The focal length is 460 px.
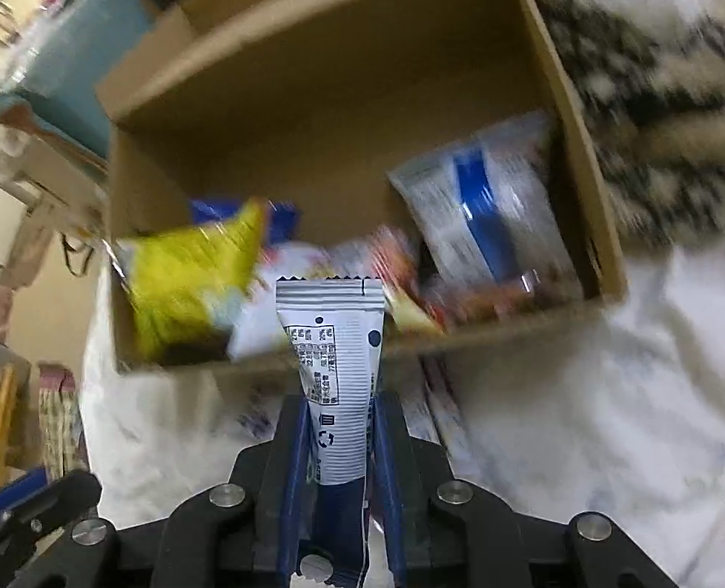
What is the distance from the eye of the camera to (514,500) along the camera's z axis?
210 millimetres

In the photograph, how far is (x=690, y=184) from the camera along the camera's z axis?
7.80 inches

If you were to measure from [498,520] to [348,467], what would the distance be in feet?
0.17

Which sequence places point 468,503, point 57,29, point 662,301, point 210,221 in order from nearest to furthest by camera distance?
point 468,503 → point 662,301 → point 210,221 → point 57,29

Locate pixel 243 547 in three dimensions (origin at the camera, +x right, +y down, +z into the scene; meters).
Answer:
(-0.020, 0.043, 0.067)

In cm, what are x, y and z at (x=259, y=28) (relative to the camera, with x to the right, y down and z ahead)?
(-6.0, -15.8, 23.4)

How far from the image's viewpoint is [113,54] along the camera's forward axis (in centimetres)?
61.6

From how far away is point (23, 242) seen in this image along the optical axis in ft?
6.88

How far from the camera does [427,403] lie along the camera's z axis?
0.24 m

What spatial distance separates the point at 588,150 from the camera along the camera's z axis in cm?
16.1

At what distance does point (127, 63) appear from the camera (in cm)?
29.8

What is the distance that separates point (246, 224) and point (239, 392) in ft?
0.40

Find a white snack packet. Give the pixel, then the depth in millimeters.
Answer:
[333,385], 116 millimeters

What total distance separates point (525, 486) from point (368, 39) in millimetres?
266

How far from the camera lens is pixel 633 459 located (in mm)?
189

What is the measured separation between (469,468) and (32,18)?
4.062 ft

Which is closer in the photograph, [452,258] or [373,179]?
[452,258]

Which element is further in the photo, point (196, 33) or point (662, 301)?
point (196, 33)
